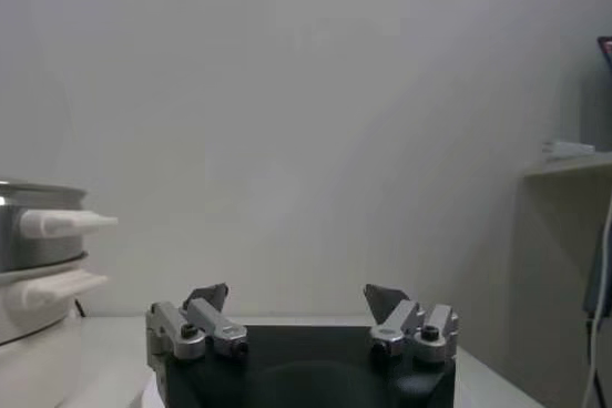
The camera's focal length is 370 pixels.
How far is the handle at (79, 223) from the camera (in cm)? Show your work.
Physical span ~ 8.7 cm
Edges: (20, 223), (115, 223)
Span in the image = 115 - 20 = 95 px
Depth = focal length * physical span / span in the image = 370 * 8.7 / 95 = 33.9 cm
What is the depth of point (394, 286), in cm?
69.9
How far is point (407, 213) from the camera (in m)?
0.70
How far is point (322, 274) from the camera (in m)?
0.69
